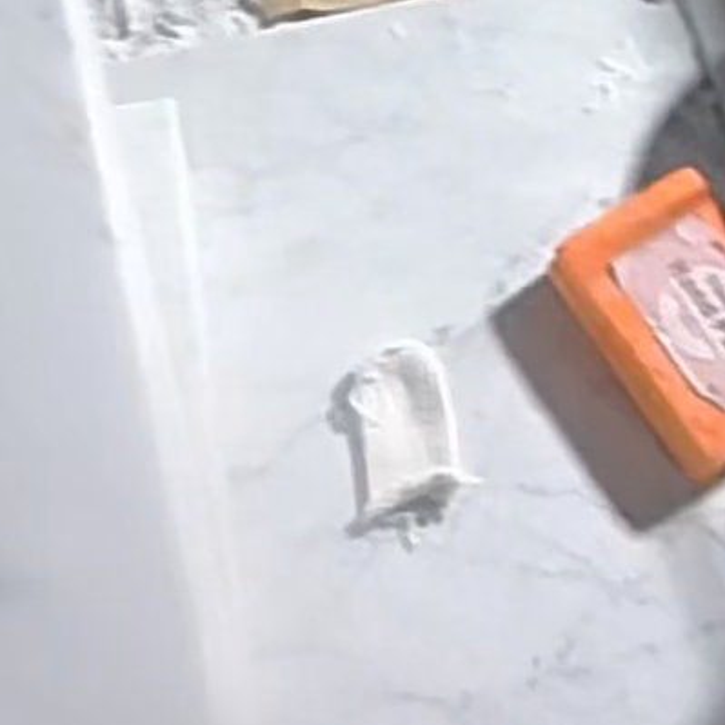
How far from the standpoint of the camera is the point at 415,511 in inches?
18.53

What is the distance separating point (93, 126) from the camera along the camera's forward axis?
0.378 m

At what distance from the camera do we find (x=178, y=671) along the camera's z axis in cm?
34.4

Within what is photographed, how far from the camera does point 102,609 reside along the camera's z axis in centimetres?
34.6

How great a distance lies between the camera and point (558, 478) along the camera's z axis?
1.557ft

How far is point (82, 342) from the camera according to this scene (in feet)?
1.186

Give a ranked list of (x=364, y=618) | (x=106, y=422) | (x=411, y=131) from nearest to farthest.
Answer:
(x=106, y=422) → (x=364, y=618) → (x=411, y=131)

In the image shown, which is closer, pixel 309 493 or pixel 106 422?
pixel 106 422

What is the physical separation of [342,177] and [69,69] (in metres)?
0.140

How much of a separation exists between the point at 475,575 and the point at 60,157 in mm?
199

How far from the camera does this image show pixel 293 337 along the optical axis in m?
0.485

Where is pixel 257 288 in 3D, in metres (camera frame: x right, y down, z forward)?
(-0.038, -0.027, 0.486)

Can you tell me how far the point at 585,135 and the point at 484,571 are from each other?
16.9 cm

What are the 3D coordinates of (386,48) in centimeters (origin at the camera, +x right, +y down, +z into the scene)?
(0.9, -12.2, 51.6)

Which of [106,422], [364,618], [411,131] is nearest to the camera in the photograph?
[106,422]

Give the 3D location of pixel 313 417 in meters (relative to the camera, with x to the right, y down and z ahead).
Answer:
(-0.017, 0.019, 0.479)

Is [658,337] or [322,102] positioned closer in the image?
[658,337]

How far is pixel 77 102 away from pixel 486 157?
179 millimetres

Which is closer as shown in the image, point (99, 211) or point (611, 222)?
point (99, 211)

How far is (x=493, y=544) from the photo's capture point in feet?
1.535

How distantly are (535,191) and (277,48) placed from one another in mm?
113

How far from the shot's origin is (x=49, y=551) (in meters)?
0.348

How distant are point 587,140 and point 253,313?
0.143 m
